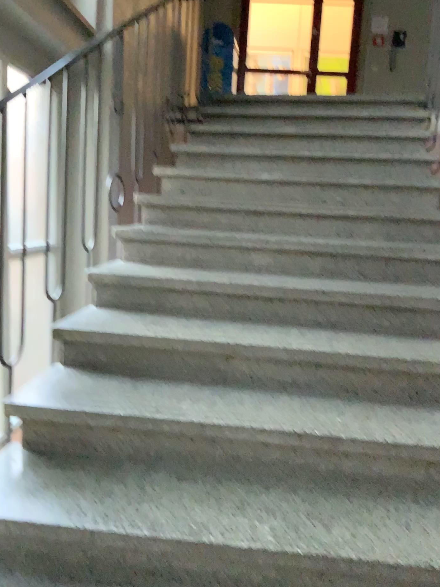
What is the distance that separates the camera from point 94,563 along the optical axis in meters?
1.29

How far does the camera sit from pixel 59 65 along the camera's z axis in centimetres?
229

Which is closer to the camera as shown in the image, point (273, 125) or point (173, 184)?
point (173, 184)

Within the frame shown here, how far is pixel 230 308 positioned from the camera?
2.04 meters

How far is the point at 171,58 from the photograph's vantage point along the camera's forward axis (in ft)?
9.86

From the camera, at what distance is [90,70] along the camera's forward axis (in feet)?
9.06

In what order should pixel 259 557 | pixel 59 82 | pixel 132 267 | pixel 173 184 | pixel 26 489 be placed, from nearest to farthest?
pixel 259 557
pixel 26 489
pixel 132 267
pixel 59 82
pixel 173 184

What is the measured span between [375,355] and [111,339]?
3.04 ft

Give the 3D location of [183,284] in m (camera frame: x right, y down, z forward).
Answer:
(-0.15, -0.04, 2.07)

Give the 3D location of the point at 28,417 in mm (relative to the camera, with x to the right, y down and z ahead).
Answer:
(-591, 383, 1574)

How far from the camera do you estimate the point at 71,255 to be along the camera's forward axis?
2.40 m

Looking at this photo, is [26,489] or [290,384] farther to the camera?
[290,384]

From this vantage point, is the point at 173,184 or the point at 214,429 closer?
the point at 214,429

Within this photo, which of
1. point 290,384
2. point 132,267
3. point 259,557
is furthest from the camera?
point 132,267

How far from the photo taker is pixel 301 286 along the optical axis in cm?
211

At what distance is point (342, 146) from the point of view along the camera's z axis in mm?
3190

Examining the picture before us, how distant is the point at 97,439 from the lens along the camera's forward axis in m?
1.57

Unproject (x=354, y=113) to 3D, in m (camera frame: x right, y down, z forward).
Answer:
(0.98, -1.31, 3.69)

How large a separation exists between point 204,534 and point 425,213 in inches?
80.0

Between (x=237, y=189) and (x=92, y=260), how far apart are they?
0.96 meters

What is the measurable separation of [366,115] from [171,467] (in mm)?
3034

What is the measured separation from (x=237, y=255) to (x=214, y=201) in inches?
23.0

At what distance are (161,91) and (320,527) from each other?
2.51 metres
